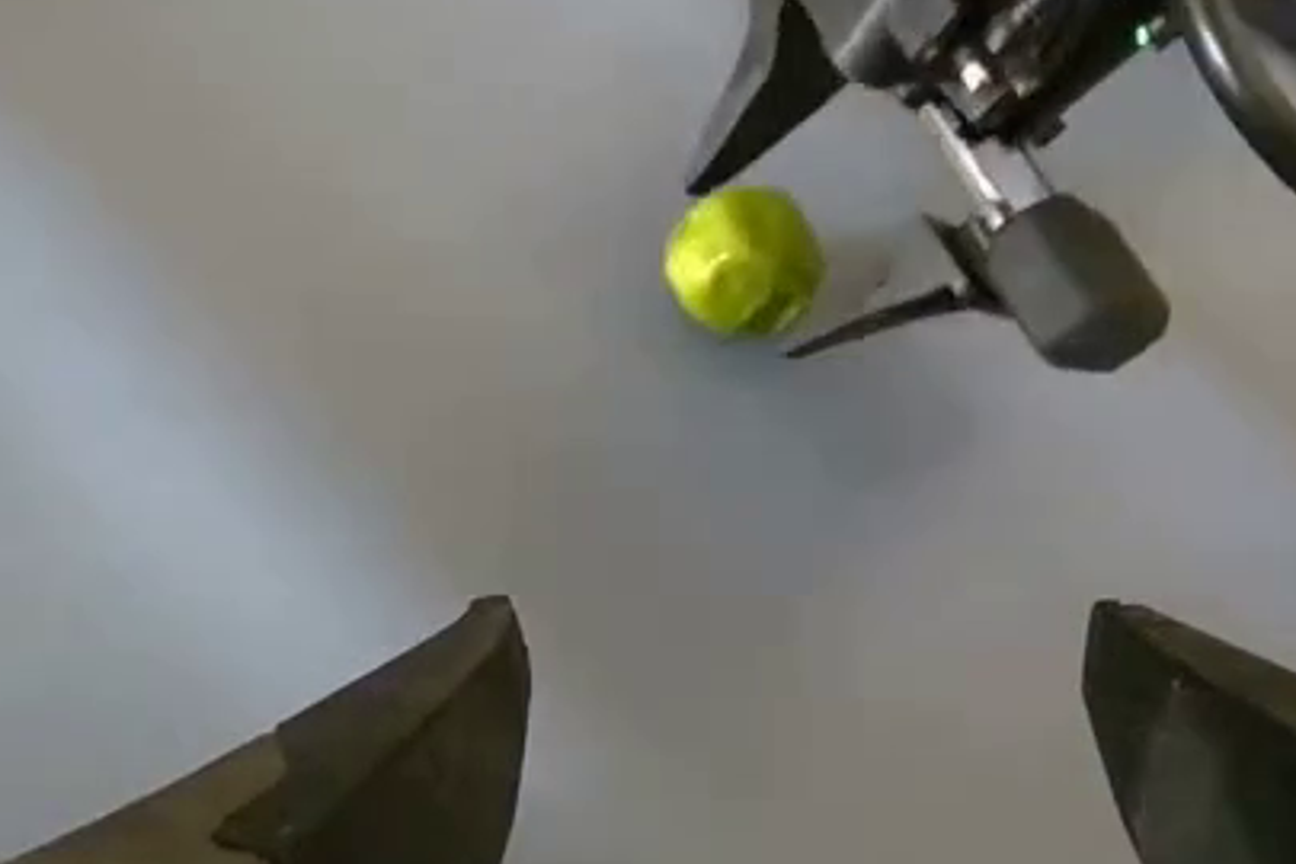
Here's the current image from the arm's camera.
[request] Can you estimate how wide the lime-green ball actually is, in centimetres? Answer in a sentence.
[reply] The lime-green ball is roughly 5.0cm across.
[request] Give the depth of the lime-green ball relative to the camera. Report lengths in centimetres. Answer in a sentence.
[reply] The distance from the camera to the lime-green ball is 33.2cm.
